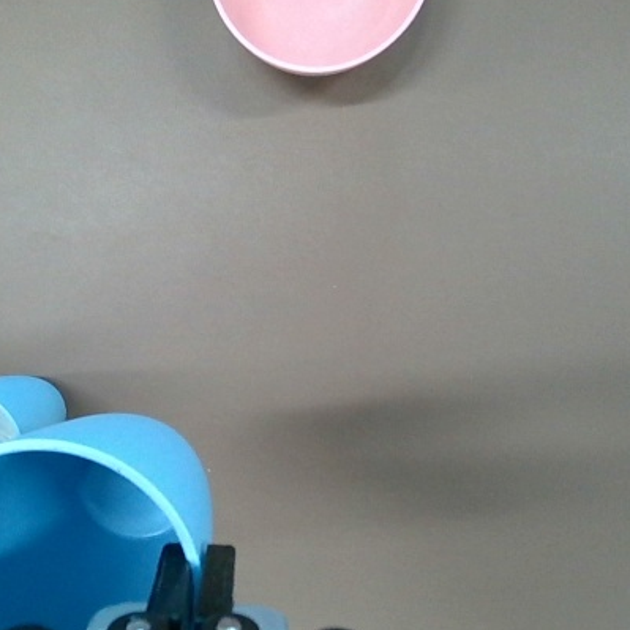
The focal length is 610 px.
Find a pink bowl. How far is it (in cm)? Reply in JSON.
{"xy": [303, 26], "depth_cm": 39.9}
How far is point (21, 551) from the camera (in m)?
0.196
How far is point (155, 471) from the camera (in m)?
0.155
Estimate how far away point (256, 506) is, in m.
0.472
